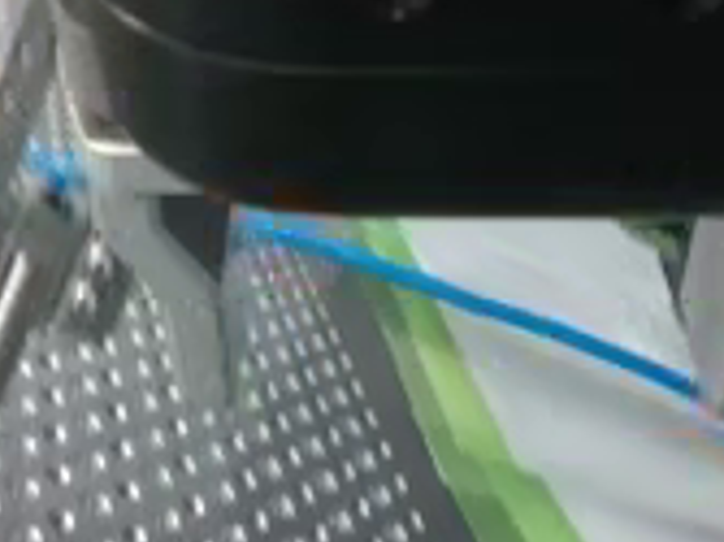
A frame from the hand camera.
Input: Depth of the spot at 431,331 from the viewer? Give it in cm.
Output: About 58.3 cm.
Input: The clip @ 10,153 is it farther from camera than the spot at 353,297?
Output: no
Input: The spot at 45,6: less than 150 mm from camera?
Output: no
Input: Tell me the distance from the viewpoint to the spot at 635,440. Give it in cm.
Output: 58.9 cm, roughly.
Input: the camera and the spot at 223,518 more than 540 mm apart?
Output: no
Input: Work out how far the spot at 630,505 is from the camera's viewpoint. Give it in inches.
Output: Roughly 20.2 in from the viewpoint.
